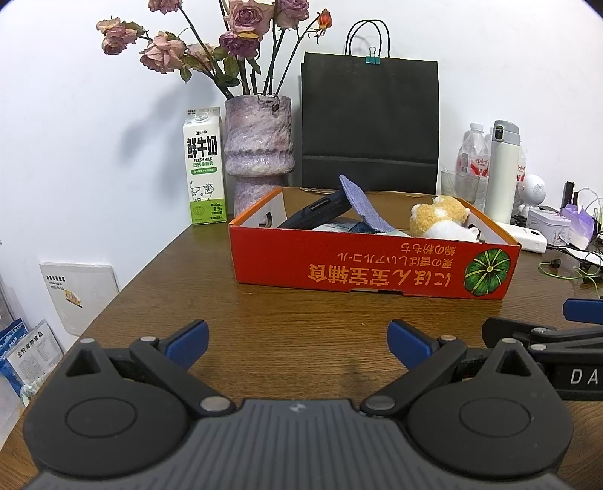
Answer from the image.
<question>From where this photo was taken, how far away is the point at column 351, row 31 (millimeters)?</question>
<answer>Maybe 465 millimeters.</answer>
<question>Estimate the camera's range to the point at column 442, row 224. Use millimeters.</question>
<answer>Looks like 343 millimeters.</answer>
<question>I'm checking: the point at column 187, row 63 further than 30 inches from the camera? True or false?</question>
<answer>False.</answer>
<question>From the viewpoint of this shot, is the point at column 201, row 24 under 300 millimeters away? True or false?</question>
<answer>False.</answer>
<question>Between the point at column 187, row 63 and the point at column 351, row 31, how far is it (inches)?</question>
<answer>That's roughly 13.9 inches.</answer>
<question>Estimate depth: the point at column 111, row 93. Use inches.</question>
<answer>Roughly 20.7 inches from the viewpoint.</answer>
